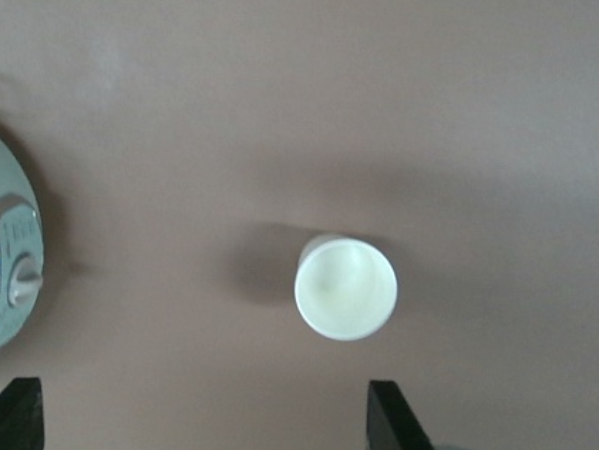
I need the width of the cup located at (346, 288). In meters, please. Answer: Approximately 0.078 m.
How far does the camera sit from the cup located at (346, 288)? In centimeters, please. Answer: Approximately 43.5 cm.
